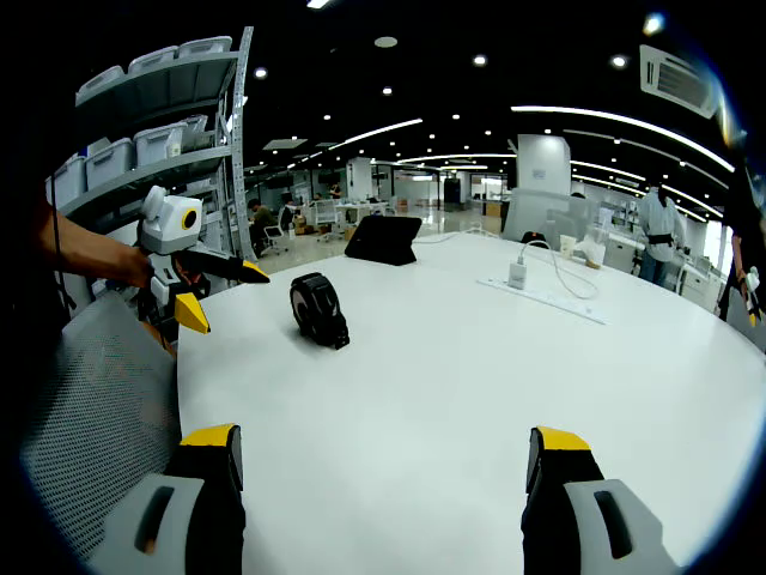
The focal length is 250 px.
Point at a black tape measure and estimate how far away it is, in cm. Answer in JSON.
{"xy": [317, 314], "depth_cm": 31.7}
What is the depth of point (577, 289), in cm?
47.9
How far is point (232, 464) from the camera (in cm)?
7.1
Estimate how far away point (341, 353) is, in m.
0.313
